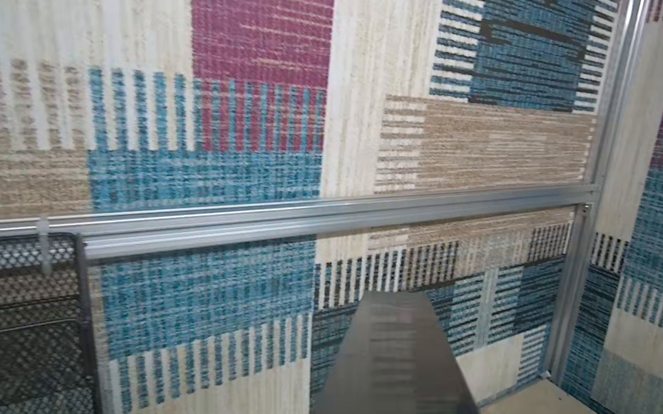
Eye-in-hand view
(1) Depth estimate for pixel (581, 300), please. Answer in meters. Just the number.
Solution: 0.784
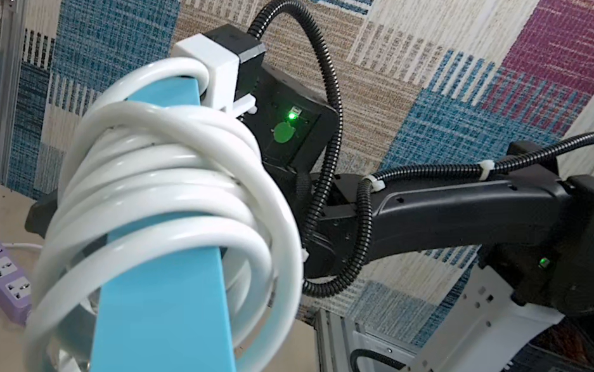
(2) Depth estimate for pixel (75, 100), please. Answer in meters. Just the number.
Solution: 0.727
